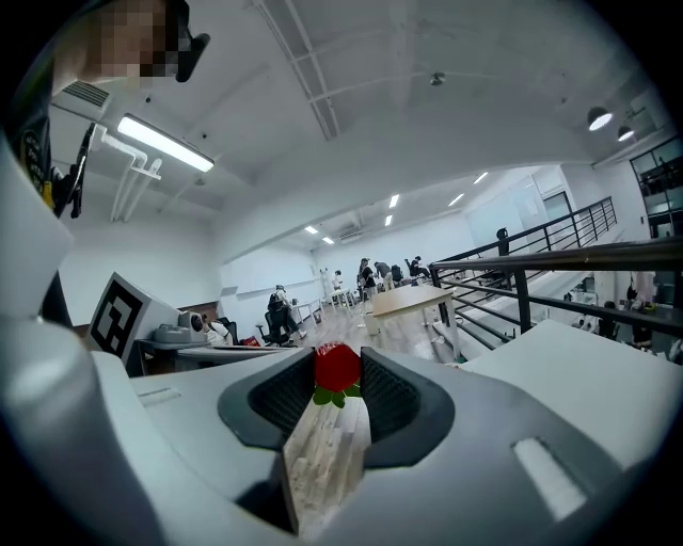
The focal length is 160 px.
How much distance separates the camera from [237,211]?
2.673 meters

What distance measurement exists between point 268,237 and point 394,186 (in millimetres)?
2177

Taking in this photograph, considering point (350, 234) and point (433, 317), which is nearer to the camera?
point (433, 317)

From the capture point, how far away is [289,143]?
2145mm

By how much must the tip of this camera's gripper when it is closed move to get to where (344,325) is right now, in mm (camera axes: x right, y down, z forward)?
(122, 1396, 3849)

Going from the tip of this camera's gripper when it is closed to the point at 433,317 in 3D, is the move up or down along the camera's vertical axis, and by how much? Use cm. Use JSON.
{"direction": "down", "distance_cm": 68.1}

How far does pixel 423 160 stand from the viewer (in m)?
2.014

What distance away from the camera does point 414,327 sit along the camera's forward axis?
8.336 ft

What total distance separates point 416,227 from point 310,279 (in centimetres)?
441.5

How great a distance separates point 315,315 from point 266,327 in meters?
1.993

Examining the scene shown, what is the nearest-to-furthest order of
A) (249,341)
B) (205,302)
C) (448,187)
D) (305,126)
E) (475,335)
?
1. (475,335)
2. (305,126)
3. (205,302)
4. (249,341)
5. (448,187)

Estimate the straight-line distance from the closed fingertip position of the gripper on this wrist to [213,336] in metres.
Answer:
2.573

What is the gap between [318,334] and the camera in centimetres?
383.3

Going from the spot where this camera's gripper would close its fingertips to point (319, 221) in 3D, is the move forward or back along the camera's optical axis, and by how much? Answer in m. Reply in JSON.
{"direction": "forward", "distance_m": 2.397}

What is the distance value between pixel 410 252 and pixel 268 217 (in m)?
4.640

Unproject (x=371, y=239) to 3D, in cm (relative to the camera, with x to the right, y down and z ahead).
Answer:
(113.5, -105.0, 551.5)

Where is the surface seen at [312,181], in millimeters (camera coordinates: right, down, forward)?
(-439, -1397, 2355)

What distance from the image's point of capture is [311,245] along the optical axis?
5.771m

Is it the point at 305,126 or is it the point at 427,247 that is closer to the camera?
the point at 305,126

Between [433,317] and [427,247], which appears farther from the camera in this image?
[427,247]

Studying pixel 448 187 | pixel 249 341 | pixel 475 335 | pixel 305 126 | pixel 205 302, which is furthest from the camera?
pixel 448 187

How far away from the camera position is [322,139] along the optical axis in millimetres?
2251

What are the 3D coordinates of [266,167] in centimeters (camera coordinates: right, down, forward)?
(-133.0, -183.9, 247.6)

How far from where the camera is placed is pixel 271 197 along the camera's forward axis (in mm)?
2514

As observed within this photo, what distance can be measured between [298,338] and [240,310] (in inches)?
59.53

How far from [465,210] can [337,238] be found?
16.269 ft

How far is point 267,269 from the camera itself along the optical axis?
4.447m
